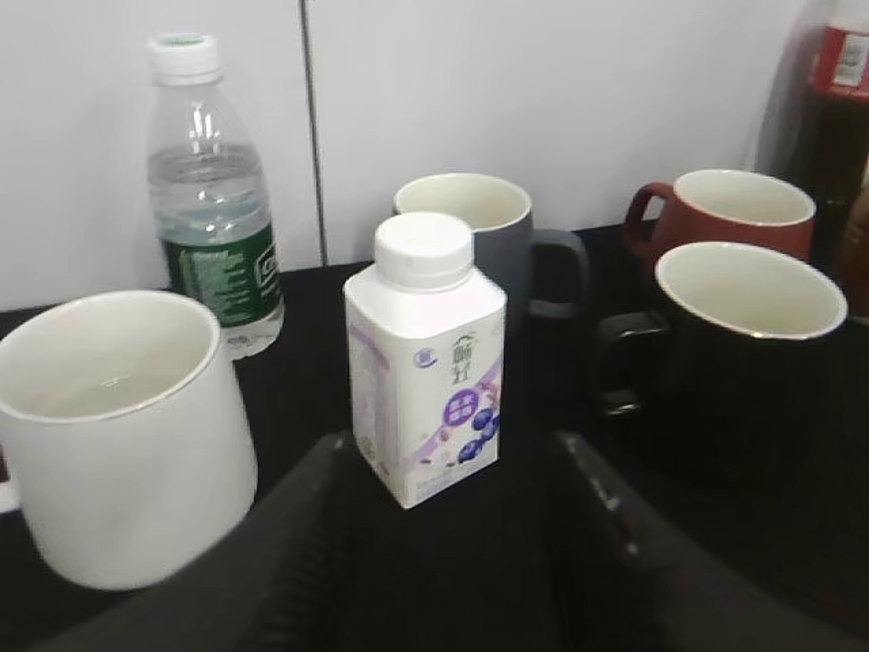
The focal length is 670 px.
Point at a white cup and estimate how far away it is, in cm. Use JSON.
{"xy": [125, 435], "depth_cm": 22.7}
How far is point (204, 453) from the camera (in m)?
0.252
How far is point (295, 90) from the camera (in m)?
0.410
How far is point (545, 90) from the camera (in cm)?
46.7
